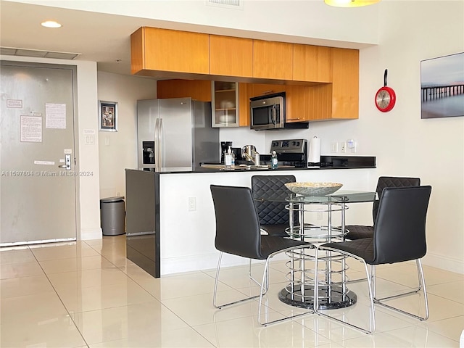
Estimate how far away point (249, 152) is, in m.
6.180
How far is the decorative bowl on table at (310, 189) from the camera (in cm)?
322.7
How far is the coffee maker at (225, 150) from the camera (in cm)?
727.7
